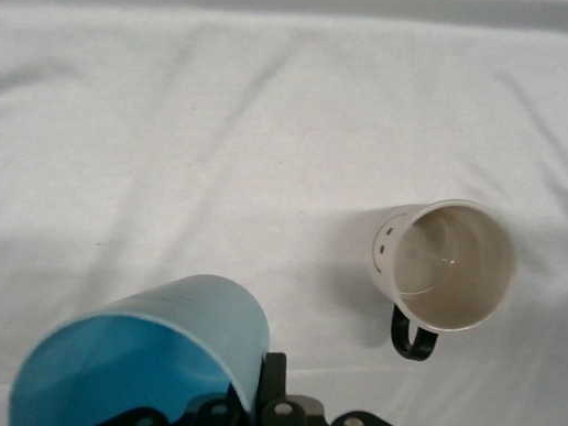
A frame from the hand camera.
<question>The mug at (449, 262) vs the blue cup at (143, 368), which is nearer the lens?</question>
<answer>the blue cup</answer>
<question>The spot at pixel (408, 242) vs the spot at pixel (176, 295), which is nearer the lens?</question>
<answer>the spot at pixel (176, 295)</answer>
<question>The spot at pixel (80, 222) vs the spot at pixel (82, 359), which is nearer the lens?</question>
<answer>the spot at pixel (82, 359)</answer>
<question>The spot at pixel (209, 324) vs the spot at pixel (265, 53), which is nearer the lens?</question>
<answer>the spot at pixel (209, 324)</answer>
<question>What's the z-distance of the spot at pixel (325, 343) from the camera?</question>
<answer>37.7 centimetres</answer>
